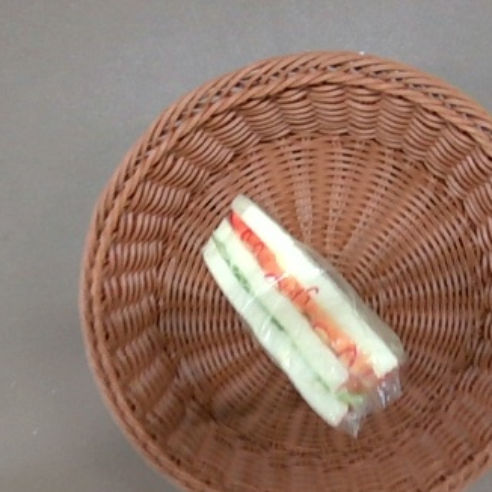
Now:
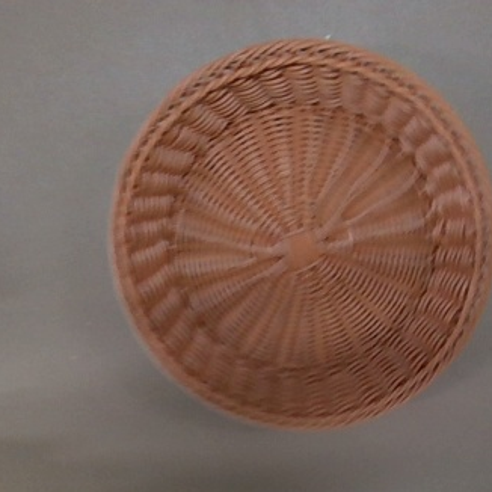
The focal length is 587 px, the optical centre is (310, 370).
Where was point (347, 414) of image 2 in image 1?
out of view
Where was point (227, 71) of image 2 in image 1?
[237, 90]
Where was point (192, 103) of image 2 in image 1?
[190, 128]
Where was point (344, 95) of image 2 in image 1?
[382, 125]
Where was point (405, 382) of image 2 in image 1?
[445, 478]
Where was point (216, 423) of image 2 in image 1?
out of view
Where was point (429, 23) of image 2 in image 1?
[486, 41]
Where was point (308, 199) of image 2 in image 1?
[331, 250]
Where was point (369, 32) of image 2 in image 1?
[412, 49]
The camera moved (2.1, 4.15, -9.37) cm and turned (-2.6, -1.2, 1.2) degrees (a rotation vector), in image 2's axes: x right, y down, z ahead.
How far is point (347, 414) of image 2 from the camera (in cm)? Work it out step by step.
Match in image 1: out of view, so can't triangulate
Depth ≈ 49.0 cm
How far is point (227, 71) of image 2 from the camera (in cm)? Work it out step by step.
Match in image 1: (237, 90)
Lens distortion: small
Without the rotation = (237, 90) rotated by (2.6, 1.2, -1.2) degrees = (242, 59)
Shift in x = 242 − 227 = 15 px
Pixels from centre = 242 − 310 = -68 px
Depth = (focal length × move right − pixels from centre × move ahead) / shift = (587 × 2.1 − (-68) × (-9.37)) / 15 = (1232.7 − 637.16) / 15 = 595.54 / 15 = 39.7 cm
